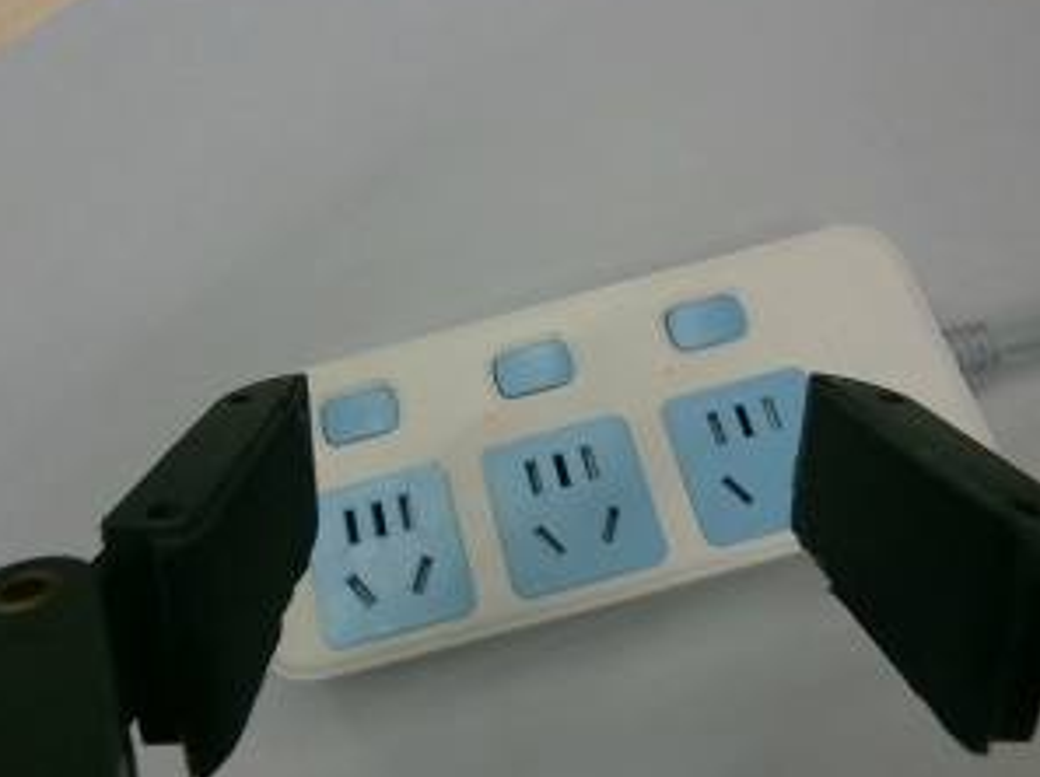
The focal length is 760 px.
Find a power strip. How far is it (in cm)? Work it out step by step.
Position in the image: (555, 446)
Opposite edges: (563, 302), (643, 592)
Apparent size = √((643 - 563)² + (592 - 302)²) = 301 px
Real size ≈ 6.9 cm
Distance from the camera = focal length × real size / apparent size = 760 × 6.9 / 301 = 17.4 cm
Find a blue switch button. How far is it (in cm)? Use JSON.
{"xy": [705, 323], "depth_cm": 17.7}
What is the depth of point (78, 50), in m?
0.263
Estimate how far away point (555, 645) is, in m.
0.187
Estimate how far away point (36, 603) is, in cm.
6.2
